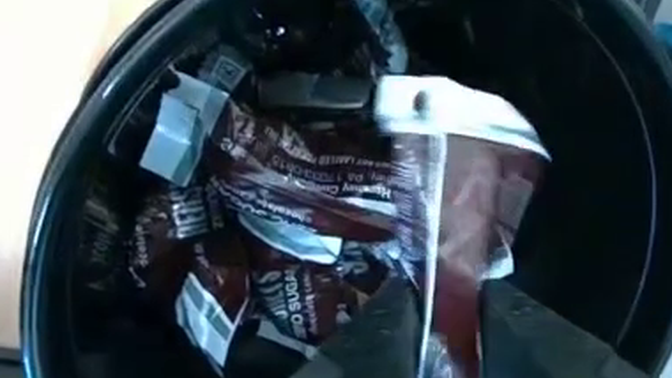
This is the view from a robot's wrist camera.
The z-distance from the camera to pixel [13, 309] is 21 centimetres.
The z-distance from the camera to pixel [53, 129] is 20 centimetres.
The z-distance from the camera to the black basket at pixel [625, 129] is 13 centimetres.
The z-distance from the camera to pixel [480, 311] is 10 centimetres.
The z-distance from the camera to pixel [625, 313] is 14 centimetres.
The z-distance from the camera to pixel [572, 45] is 13 centimetres.
